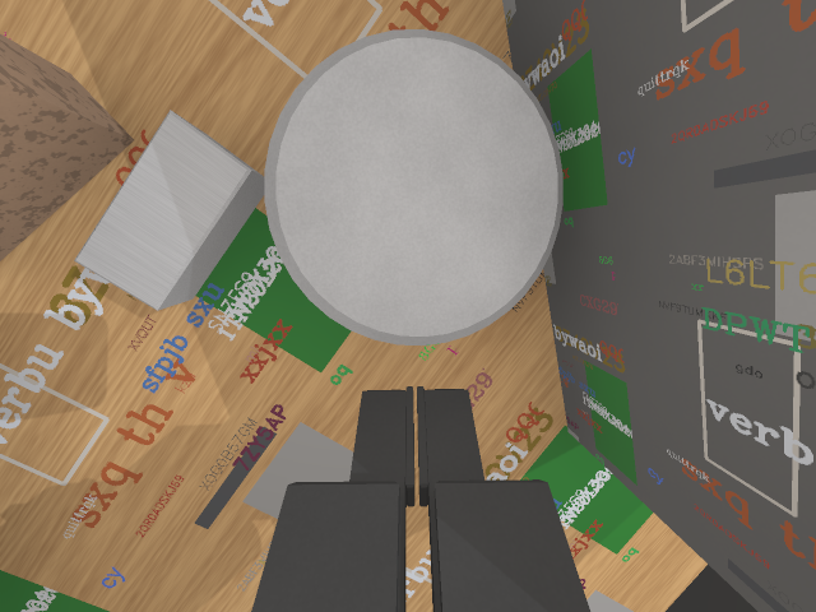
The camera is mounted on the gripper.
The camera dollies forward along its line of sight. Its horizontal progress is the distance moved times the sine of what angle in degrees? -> 13
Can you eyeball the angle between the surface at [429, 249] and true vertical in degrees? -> 90
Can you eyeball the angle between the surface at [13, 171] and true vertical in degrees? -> 0
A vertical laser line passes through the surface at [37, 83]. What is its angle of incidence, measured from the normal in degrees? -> 90
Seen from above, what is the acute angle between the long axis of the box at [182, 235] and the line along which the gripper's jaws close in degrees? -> 52
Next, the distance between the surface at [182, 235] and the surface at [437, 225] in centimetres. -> 7.3
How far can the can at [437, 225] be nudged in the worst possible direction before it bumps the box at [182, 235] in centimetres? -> 0.6
